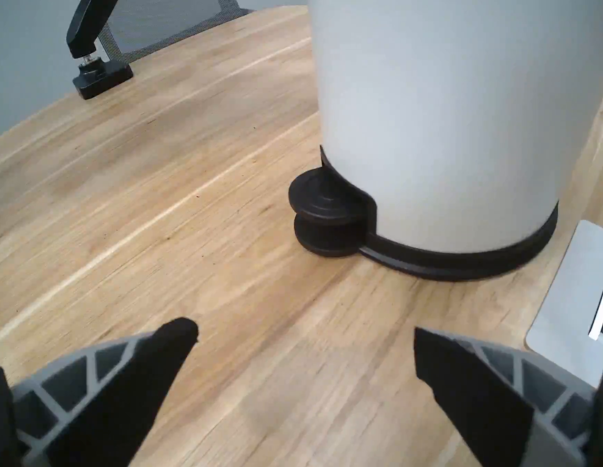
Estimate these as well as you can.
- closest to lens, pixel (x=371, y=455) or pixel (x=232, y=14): Pixel (x=371, y=455).
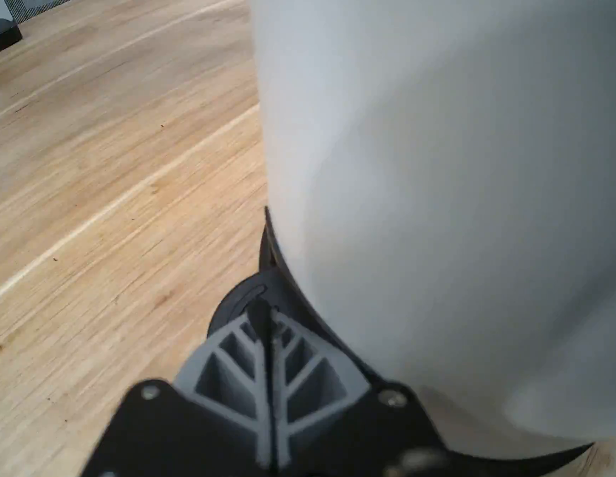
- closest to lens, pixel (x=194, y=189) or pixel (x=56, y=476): Pixel (x=56, y=476).
